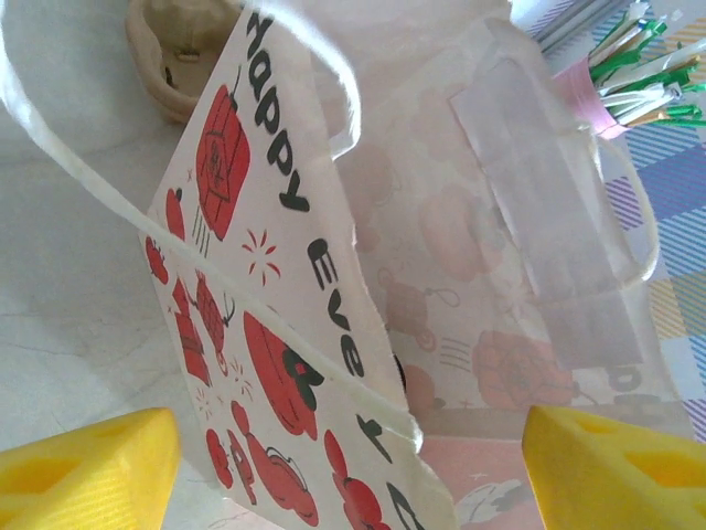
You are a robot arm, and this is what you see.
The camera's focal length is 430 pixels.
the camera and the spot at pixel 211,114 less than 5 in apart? no
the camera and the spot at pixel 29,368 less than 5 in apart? no
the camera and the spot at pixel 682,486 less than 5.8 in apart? yes
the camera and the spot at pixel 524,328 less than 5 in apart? no
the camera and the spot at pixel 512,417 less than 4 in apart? no
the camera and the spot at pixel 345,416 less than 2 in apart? no
